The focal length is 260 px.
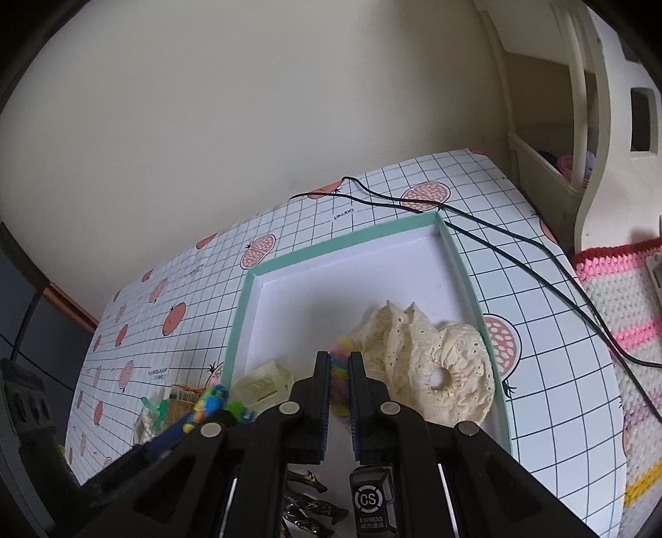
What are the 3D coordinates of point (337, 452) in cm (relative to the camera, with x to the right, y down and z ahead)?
(0.1, 12.2, 16.5)

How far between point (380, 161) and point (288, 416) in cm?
44.3

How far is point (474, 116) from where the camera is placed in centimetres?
31.2

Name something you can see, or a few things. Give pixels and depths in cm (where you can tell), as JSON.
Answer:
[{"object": "crocheted mat", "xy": [621, 298]}, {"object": "tray", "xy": [344, 244], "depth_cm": 27.3}, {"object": "pastel bead bracelet", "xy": [340, 375]}, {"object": "cream lace scrunchie", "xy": [435, 360]}, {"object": "cream shelf", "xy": [579, 124]}]

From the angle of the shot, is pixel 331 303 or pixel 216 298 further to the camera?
pixel 216 298

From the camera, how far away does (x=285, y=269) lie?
300 millimetres

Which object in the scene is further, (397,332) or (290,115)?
(290,115)

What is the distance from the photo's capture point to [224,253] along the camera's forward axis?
0.434 m

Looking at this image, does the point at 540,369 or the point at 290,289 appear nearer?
the point at 540,369

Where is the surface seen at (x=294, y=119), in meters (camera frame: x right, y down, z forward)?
(-0.070, -0.293, 0.356)

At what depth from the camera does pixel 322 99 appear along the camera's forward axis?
1.073 feet

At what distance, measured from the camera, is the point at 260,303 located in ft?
0.987

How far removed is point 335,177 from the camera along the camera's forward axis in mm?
439

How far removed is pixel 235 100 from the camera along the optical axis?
1.055 feet

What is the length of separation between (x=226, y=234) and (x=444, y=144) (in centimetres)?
45.7

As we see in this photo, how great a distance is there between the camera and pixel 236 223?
1.581ft

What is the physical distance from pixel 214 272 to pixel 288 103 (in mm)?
319

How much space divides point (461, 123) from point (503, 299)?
340 millimetres
